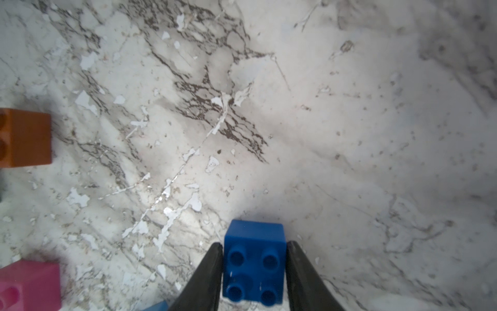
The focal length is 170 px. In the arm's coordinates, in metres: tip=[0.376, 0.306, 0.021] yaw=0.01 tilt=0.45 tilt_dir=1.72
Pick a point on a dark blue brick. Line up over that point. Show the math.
Dark blue brick: pixel (254, 268)
Spot straight below the gripper: (250, 254)
Gap right in the picture ≈ 0.002 m
Gap up in the picture ≈ -0.001 m
Picture right, in the arm's axes = (cos(yaw), sin(yaw)) = (cos(0.01), sin(0.01)) = (1.000, 0.010)
Picture up, in the arm's axes = (-sin(yaw), cos(yaw)) = (-0.010, 1.000)
Move = gap right × picture right + gap up × picture up = 0.002 × (1.000, 0.010) + (-0.001) × (-0.010, 1.000) = (0.002, -0.001) m
Goal = tip + move = (0.376, 0.306) + (0.002, -0.001) = (0.378, 0.305) m
Length of the move = √(0.002² + (-0.001)²) = 0.002 m
Lined up before moving (within 0.02 m)? 0.002 < 0.02, so yes
